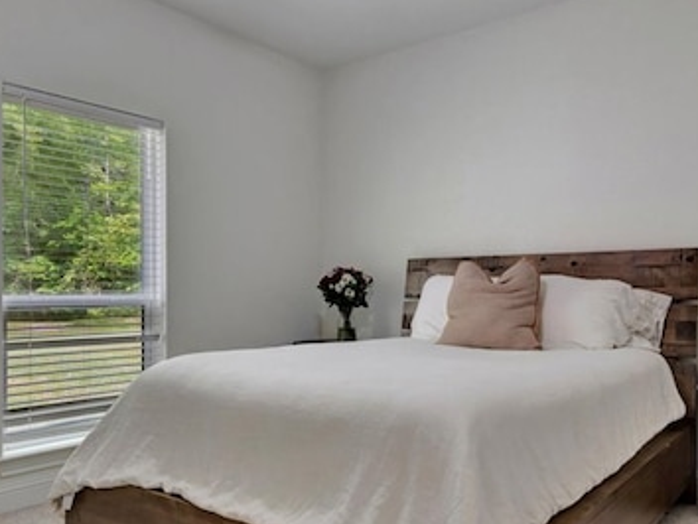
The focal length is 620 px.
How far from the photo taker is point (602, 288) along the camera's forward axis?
2.92 m

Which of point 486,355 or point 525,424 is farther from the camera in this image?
point 486,355

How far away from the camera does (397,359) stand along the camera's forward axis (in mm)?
2272

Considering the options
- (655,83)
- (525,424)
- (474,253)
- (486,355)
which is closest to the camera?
(525,424)

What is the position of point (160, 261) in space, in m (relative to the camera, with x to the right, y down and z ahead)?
(-1.05, 0.00, 3.50)

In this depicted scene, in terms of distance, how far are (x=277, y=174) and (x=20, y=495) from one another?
2.39m

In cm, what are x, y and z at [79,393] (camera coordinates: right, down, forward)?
(-135, 66, 312)

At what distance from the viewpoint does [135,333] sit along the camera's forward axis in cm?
340

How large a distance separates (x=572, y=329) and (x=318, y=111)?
2575mm

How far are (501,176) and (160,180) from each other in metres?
1.95

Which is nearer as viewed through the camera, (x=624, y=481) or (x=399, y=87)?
(x=624, y=481)

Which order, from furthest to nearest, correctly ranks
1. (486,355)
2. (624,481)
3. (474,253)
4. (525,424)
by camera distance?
1. (474,253)
2. (486,355)
3. (624,481)
4. (525,424)

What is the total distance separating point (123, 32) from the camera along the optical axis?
11.0 feet

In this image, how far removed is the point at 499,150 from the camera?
144 inches

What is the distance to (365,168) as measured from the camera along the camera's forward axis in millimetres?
4316

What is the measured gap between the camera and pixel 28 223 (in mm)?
2956

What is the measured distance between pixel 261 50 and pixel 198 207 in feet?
3.89

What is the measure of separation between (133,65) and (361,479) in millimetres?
2777

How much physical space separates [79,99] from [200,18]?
954 mm

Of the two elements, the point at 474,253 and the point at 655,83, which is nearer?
the point at 655,83

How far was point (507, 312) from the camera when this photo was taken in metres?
2.82

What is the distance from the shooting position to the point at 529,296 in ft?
9.37

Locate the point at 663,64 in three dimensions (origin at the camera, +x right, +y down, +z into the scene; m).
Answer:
(1.58, -0.99, 3.11)
